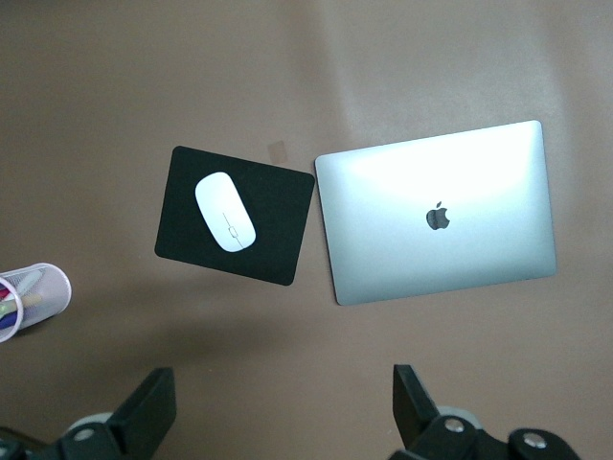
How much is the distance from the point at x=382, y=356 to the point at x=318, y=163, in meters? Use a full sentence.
Going straight from the point at x=382, y=356 to the point at x=318, y=163 covers 0.287m.
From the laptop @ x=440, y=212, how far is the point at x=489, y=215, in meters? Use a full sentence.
The segment joining the laptop @ x=440, y=212 and the point at x=489, y=215 has a length of 0.067m.
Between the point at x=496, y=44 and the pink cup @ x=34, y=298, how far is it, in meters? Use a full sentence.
The distance of the pink cup @ x=34, y=298 from the point at x=496, y=44 is about 0.702m.
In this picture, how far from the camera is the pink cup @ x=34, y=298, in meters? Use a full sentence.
From the viewpoint of this photo, the pink cup @ x=34, y=298 is 0.493m away.
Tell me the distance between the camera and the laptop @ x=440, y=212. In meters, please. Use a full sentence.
The distance from the camera to the laptop @ x=440, y=212 comes out to 0.502m.
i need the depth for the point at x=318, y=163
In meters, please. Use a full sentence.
The camera sees the point at x=318, y=163 at a depth of 0.505m.
